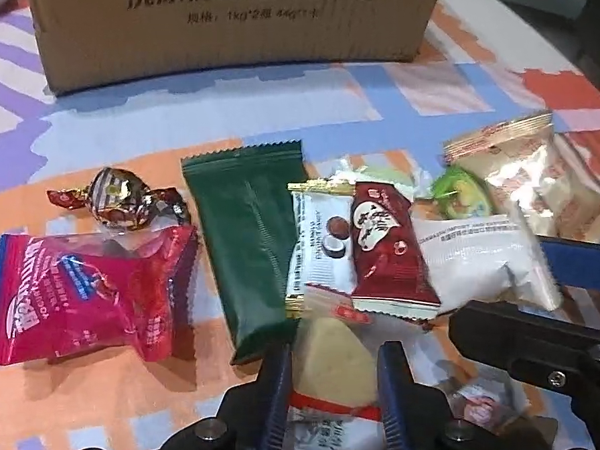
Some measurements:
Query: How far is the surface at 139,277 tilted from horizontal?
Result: 42°.
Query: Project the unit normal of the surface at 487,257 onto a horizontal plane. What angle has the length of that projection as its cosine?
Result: 62°.
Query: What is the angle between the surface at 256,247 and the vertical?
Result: 88°.
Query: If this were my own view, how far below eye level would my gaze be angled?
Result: 54°.
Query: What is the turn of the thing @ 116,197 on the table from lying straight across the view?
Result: 4°.
